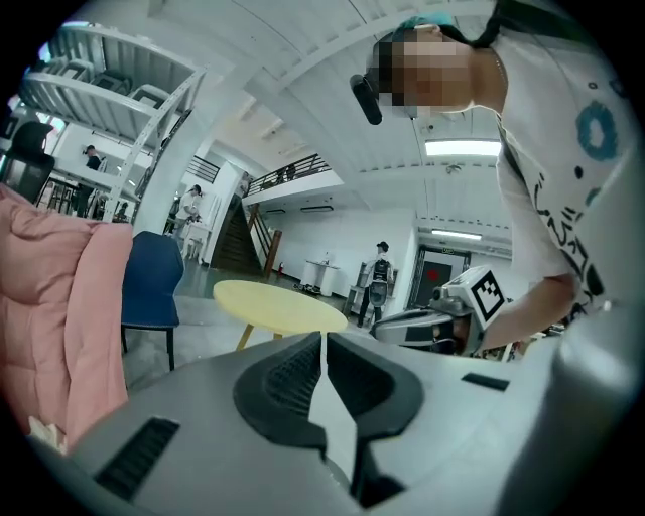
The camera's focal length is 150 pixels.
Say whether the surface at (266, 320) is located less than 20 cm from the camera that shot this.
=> no
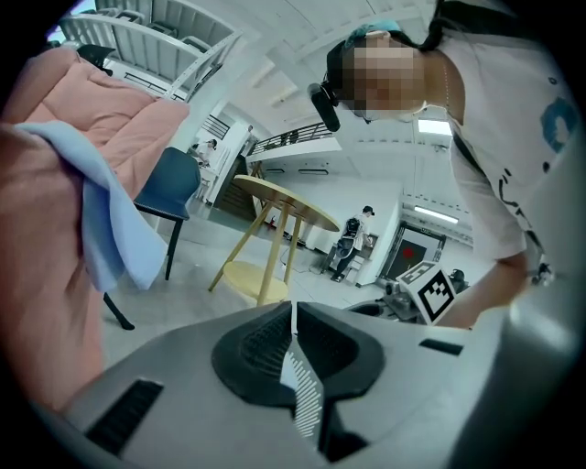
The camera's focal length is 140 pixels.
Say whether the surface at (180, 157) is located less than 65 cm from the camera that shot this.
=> no
